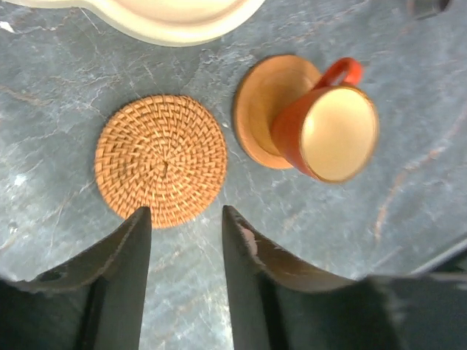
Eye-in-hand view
Find the true width of the cup located at (x=325, y=127). (in centimeters) Leave out the unit.
6.6
How far is the cup located at (x=325, y=127) to the smooth round brown saucer located at (x=284, y=75), in centimeters? Leave out the unit.
6.5
Of the cup located at (x=325, y=127) and the smooth round brown saucer located at (x=284, y=75), which lies nearer to the camera?
cup
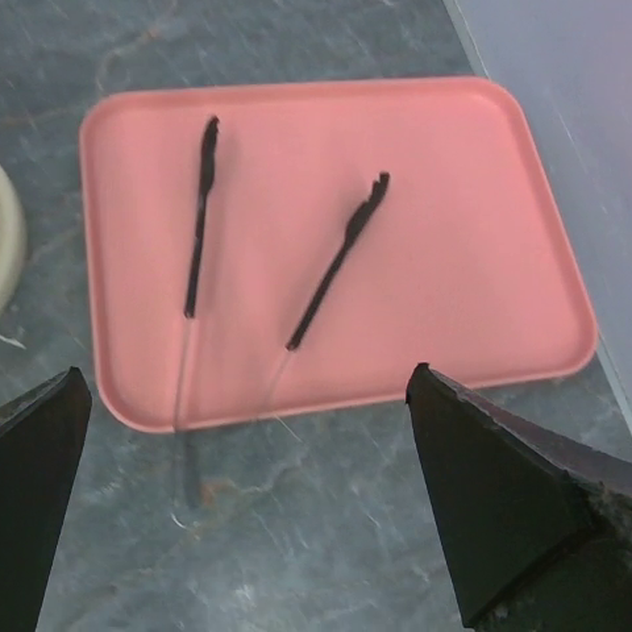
Find the true width of the pink tray located at (x=456, y=295). (in centimeters) Leave out the unit.
30.7
